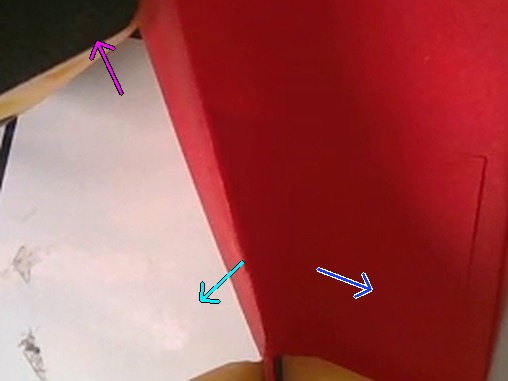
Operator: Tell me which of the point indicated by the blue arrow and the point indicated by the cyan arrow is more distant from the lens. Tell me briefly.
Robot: The point indicated by the cyan arrow, it's more distant.
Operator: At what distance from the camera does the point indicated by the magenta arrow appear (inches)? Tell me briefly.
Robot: Approximately 3.2 inches.
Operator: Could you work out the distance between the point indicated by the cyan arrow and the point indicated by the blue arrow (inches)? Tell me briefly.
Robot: 1.3 inches
